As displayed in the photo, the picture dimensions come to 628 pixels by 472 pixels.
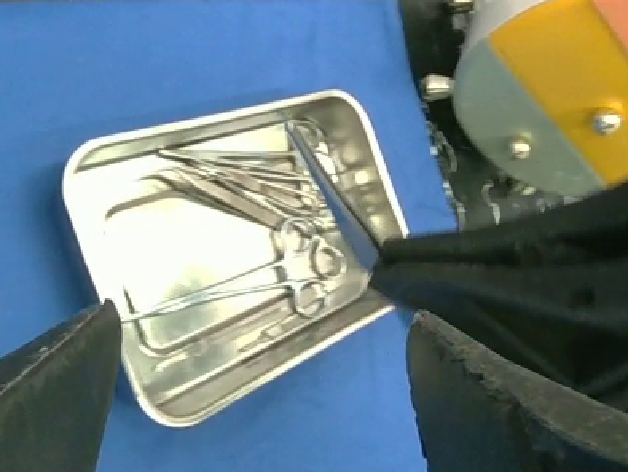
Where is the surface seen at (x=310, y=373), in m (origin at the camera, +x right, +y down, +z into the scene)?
(-0.003, 0.096, 0.438)

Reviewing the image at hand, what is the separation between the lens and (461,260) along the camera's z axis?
22.2 centimetres

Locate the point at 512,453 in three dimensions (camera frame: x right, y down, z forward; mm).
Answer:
(25, 28, 81)

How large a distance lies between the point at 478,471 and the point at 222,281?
32.3 centimetres

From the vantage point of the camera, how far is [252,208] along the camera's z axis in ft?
1.409

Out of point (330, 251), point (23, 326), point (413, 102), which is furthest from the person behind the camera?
point (413, 102)

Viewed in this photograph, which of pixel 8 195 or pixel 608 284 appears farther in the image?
pixel 8 195

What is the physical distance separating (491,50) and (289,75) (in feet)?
0.541

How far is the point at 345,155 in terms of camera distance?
0.483 meters

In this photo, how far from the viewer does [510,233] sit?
0.702 ft

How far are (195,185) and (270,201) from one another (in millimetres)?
60

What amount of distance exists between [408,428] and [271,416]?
0.134m

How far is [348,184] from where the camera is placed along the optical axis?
0.488 meters

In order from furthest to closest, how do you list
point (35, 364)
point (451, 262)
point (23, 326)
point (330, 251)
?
1. point (330, 251)
2. point (23, 326)
3. point (451, 262)
4. point (35, 364)

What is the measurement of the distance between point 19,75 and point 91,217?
0.089 metres

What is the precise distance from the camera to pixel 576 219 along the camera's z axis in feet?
0.664

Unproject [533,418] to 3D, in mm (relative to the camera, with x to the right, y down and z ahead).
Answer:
(28, 23, 82)

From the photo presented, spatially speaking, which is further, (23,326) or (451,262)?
(23,326)

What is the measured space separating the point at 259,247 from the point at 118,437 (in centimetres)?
15.5

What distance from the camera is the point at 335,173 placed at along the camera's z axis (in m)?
0.488

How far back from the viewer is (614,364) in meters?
0.195

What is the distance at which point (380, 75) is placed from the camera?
1.782ft

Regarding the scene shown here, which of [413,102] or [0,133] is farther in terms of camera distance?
[413,102]
